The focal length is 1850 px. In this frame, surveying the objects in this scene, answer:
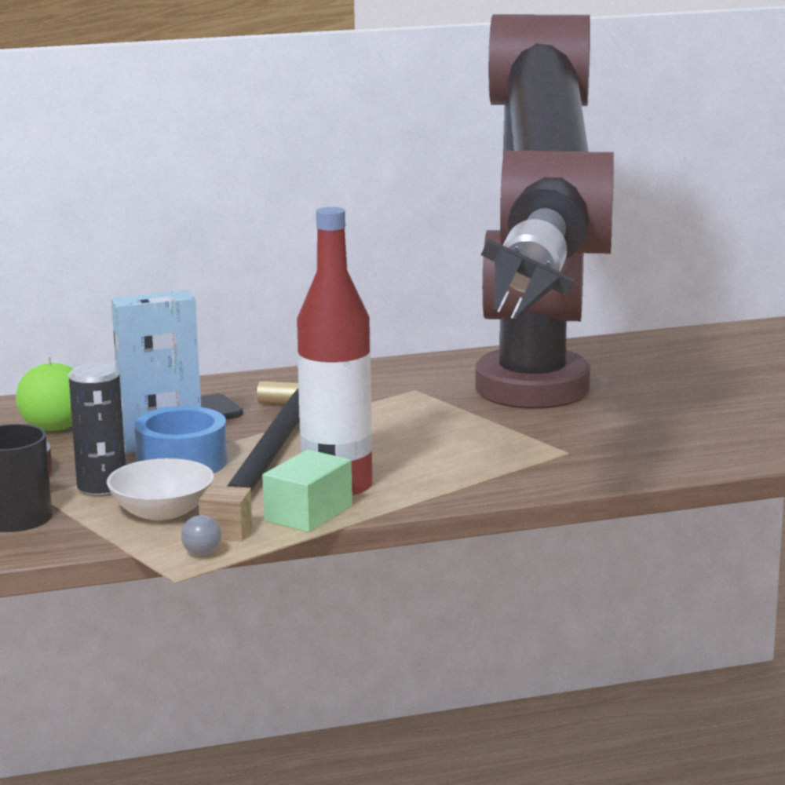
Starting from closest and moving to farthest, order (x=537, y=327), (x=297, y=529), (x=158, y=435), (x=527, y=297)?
(x=527, y=297), (x=297, y=529), (x=158, y=435), (x=537, y=327)

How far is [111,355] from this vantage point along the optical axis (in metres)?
2.442

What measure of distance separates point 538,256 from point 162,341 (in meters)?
0.473

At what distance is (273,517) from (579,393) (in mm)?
495

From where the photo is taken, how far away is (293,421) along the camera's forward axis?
2112mm

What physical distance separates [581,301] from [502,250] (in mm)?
403

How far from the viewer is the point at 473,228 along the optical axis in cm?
252.3

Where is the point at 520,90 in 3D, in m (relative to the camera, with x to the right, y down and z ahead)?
(0.145, -0.342, 2.095)

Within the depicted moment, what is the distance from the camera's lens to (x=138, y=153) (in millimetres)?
2364

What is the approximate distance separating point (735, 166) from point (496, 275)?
935mm

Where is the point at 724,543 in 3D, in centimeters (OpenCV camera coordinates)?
(50.4, 22.9, 280.1)

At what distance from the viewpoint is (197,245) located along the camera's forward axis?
2425mm

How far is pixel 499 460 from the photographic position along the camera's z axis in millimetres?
2041

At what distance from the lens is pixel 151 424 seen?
6.723 feet

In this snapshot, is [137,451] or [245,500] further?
[137,451]

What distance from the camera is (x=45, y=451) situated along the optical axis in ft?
6.188
